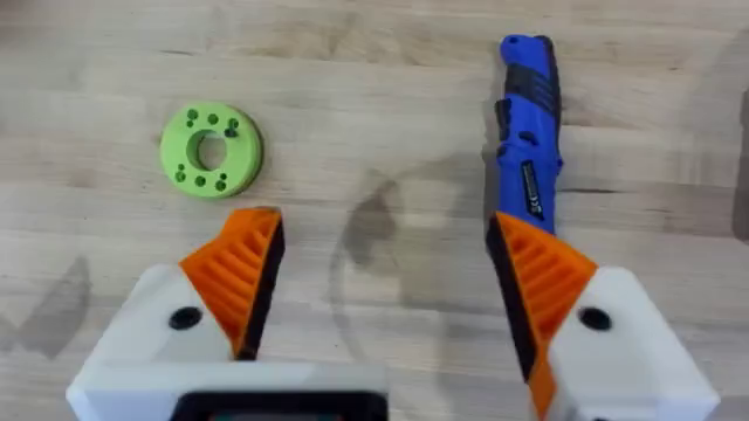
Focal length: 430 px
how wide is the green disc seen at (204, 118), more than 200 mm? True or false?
false
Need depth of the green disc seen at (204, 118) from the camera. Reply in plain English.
Looking through the camera, the green disc seen at (204, 118) is about 386 mm away.
